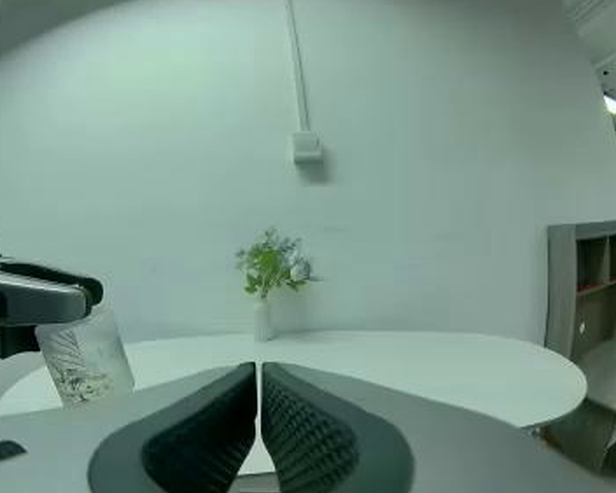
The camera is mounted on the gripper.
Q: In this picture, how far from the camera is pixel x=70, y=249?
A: Around 0.757 m.
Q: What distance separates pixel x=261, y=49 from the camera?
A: Around 0.848 m.
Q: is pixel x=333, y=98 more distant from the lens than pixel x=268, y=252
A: Yep.
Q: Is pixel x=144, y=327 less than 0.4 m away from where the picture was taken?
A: Nope.
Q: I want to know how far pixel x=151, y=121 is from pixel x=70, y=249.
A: Around 0.588 m.
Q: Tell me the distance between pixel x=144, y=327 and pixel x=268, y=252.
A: Around 0.546 m.
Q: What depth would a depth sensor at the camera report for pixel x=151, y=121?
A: Around 0.797 m.
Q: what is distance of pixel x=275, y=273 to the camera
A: Around 0.721 m.
